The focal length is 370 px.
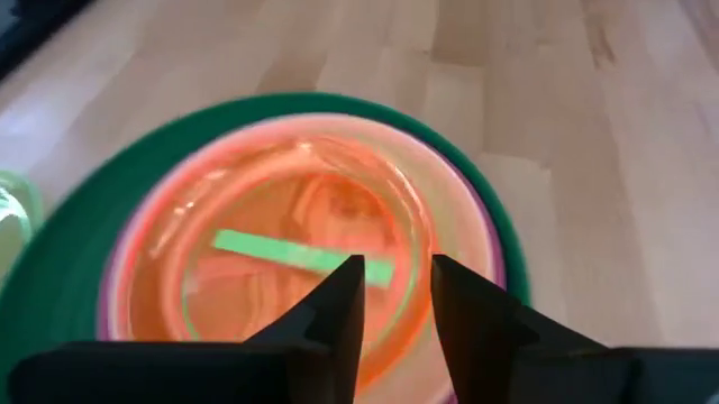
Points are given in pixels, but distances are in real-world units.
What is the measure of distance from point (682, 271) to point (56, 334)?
33.6cm

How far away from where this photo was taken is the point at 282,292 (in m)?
0.19

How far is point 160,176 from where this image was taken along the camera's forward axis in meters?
0.22

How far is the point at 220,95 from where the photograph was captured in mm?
312

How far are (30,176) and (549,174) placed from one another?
0.38m

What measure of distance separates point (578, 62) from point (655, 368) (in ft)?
1.17

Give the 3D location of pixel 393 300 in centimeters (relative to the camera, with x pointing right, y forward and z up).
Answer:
(1.5, 18.1, -4.7)

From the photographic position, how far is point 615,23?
34.8 cm

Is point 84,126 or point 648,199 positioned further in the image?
point 84,126

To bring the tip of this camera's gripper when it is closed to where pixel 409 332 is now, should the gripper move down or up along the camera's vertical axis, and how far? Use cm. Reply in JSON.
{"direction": "down", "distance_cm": 4.0}

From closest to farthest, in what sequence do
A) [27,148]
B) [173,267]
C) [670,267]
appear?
[173,267] < [670,267] < [27,148]

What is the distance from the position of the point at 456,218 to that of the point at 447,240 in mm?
13

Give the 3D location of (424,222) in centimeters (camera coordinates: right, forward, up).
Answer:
(3.3, 19.7, -0.9)

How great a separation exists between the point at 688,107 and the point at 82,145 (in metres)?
0.48

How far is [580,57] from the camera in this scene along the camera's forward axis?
1.052 ft

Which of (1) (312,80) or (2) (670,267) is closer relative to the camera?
(2) (670,267)

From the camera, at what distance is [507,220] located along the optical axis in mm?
187

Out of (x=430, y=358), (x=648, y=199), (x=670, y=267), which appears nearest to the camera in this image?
(x=430, y=358)

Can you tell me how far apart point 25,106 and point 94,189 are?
7.60 inches

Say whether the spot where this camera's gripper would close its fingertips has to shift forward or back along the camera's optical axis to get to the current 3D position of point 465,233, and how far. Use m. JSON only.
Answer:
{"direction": "forward", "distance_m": 0.077}

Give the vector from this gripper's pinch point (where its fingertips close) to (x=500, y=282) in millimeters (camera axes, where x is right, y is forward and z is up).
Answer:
(55, 63, -17)

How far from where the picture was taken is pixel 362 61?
0.33 meters

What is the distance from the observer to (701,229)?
224 millimetres

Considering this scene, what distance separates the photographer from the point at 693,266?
21.1 centimetres

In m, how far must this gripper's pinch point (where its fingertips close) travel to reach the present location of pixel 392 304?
0.08

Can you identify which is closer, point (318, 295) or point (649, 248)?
point (318, 295)

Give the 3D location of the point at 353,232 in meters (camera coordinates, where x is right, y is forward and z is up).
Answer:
(-0.005, 0.205, -0.015)
